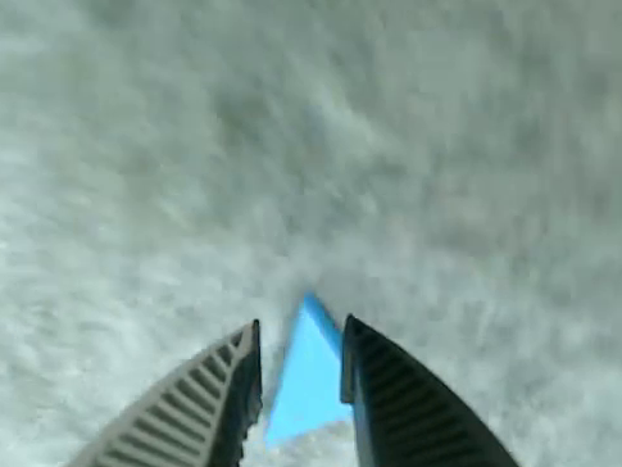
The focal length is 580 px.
0.077 m — is the light blue triangle seen at [309, 379] closer than that to the camera?

no

distance from camera to point [312, 330] (m)? Just the number.

0.149

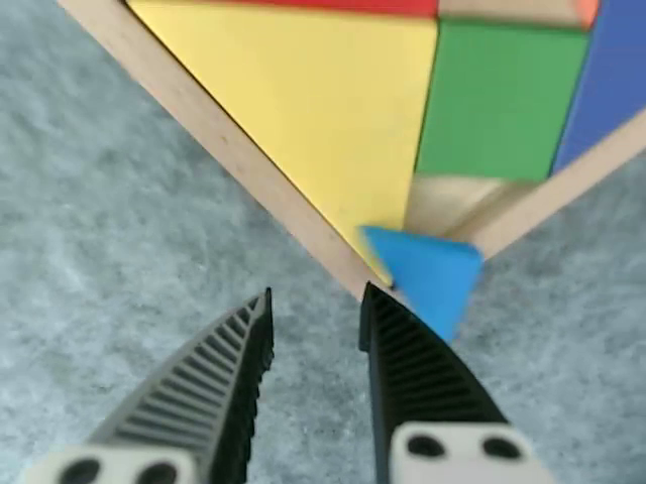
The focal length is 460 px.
0.2 m — is point [424, 452] closer than that to the camera?

yes

distance from camera to the small light-blue triangle seen at [429, 277] (m)? Just the number.

0.117

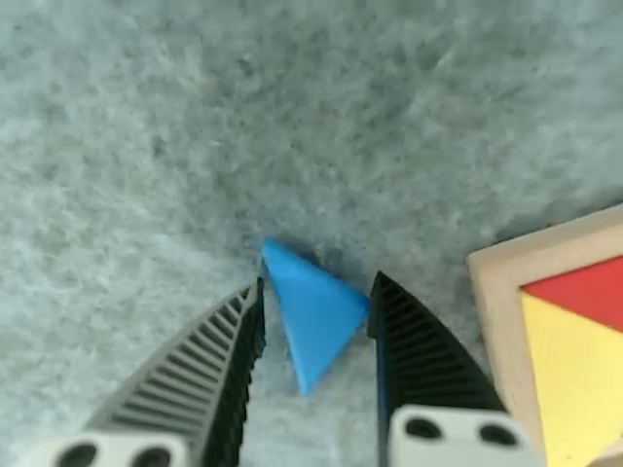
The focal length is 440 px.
0.05 m — is the blue triangle seen at [313, 309] closer than that to the camera?

no

distance from camera to point [142, 237] (m)? Just the number.

0.118

